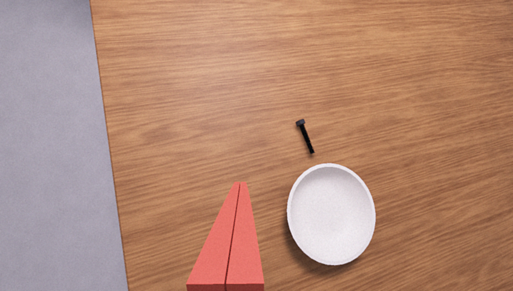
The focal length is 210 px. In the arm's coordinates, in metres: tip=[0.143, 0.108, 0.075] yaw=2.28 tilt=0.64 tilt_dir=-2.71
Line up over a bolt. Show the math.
Bolt: at (305, 134)
Going straight down, the gripper lands at: (233, 189)
Offset right in the image ≈ 0.071 m
Offset up in the image ≈ 0.054 m
Image right, in the arm's axes = (cos(yaw), sin(yaw)) = (cos(2.28), sin(2.28)) = (-0.651, 0.759)
Image up, in the arm's axes = (-sin(yaw), cos(yaw)) = (-0.759, -0.651)
Move = offset right · image right + offset up · image up = 0.071 · (-0.651, 0.759) + 0.054 · (-0.759, -0.651) = (-0.087, 0.019) m
Goal = tip + move = (0.143, 0.108) + (-0.087, 0.019) = (0.056, 0.127) m
Length of the move = √((-0.087)² + 0.019²) = 0.089 m
Lined up before the move (within 0.02 m)? 0.089 ≥ 0.02, so no
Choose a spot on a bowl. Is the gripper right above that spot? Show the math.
Bowl: at (331, 214)
Going straight down, the gripper lands at: (233, 189)
Offset right in the image ≈ 0.096 m
Offset up in the image ≈ -0.025 m
Image right, in the arm's axes = (cos(yaw), sin(yaw)) = (cos(2.28), sin(2.28)) = (-0.651, 0.759)
Image up, in the arm's axes = (-sin(yaw), cos(yaw)) = (-0.759, -0.651)
Move = offset right · image right + offset up · image up = 0.096 · (-0.651, 0.759) + (-0.025) · (-0.759, -0.651) = (-0.044, 0.089) m
Goal = tip + move = (0.143, 0.108) + (-0.044, 0.089) = (0.099, 0.197) m
Length of the move = √((-0.044)² + 0.089²) = 0.099 m
Lined up (within 0.02 m)? 0.099 ≥ 0.02, so no
